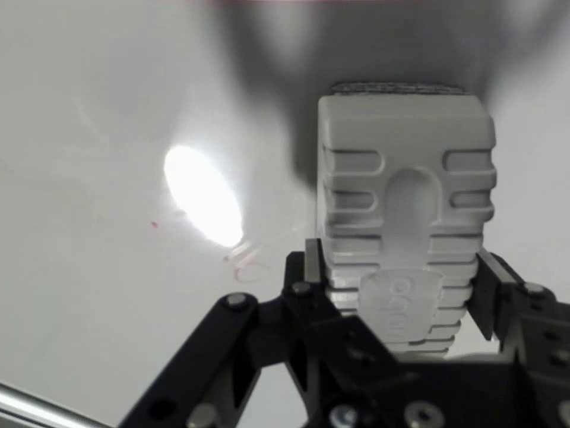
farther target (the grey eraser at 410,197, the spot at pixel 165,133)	The spot at pixel 165,133
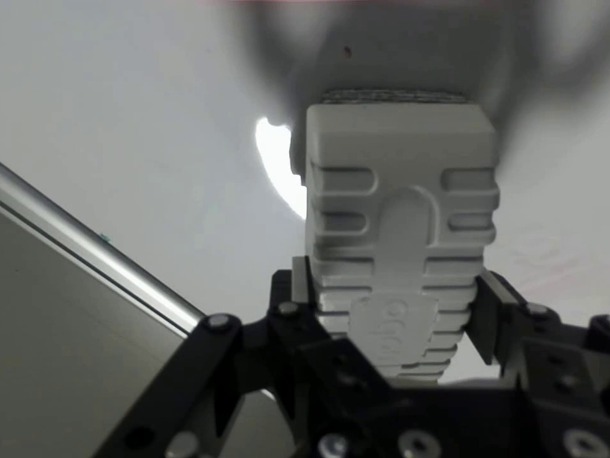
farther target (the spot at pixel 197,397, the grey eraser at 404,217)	The grey eraser at 404,217
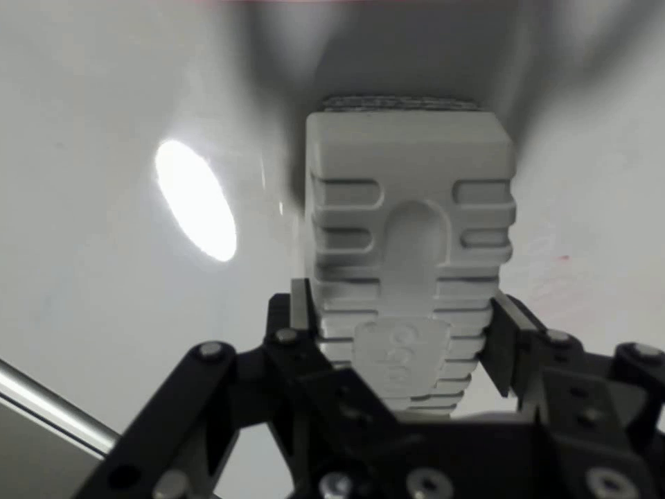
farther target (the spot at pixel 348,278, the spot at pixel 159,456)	The spot at pixel 348,278
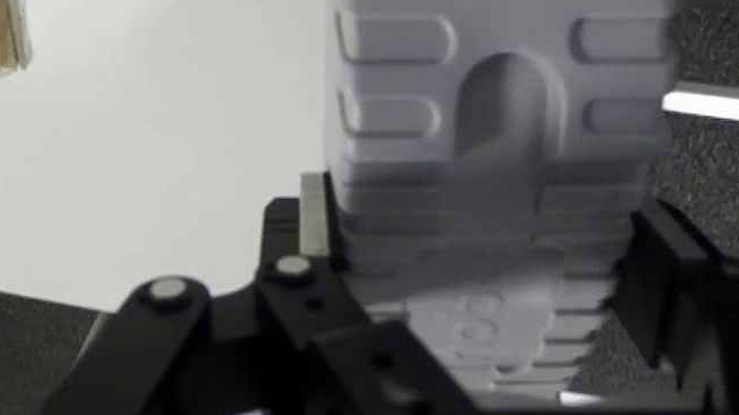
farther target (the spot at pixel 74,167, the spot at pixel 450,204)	The spot at pixel 74,167
